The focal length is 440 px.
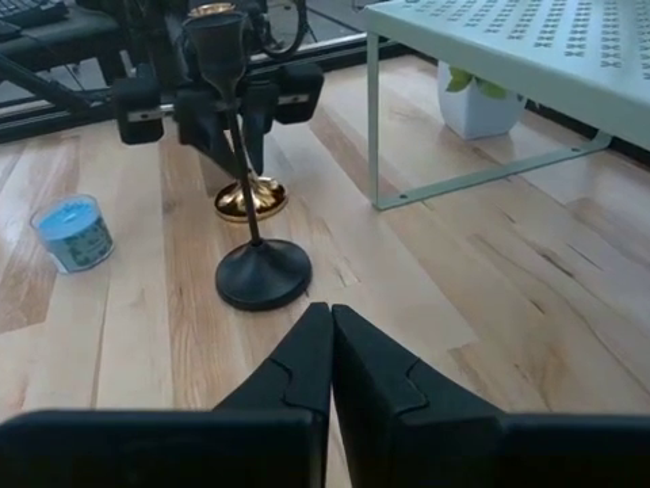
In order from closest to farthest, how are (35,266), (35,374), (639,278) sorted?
(35,374) → (639,278) → (35,266)

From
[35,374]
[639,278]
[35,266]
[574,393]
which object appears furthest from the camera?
[35,266]

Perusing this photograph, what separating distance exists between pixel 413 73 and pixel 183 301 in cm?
47.9

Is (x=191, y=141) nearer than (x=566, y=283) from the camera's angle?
No

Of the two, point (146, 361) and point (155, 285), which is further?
point (155, 285)

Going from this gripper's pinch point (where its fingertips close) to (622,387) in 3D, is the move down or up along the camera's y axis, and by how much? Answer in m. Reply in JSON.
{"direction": "down", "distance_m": 0.052}

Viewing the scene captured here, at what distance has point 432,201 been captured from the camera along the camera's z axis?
0.371 meters

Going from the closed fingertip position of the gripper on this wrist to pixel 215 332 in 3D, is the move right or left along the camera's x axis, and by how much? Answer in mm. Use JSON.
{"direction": "left", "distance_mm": 70}

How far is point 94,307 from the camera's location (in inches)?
11.78

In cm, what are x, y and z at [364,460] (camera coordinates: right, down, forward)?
(0.7, 3.6, 7.4)

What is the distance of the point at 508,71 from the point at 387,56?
22.28 inches

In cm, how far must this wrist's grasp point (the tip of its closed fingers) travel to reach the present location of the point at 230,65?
16.0

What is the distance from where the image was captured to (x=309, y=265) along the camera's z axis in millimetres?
310

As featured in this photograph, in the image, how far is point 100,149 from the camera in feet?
1.693

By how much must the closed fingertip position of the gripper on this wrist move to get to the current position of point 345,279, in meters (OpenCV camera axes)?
(0.012, 0.005, 0.194)

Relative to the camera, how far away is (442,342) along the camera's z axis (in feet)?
0.844

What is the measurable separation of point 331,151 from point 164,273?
0.723 feet

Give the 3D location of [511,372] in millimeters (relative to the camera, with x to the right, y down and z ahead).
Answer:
(97, 67, 239)

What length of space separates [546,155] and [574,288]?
175 millimetres

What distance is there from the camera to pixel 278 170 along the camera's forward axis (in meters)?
0.437

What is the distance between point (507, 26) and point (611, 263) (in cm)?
17.7

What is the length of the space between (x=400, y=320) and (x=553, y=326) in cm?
8.5

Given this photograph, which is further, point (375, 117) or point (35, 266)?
point (35, 266)

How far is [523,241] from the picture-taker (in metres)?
0.322

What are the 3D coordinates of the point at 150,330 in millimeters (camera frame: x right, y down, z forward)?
(-113, 56, 278)

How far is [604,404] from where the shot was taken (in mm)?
222

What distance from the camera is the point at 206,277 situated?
1.038 feet
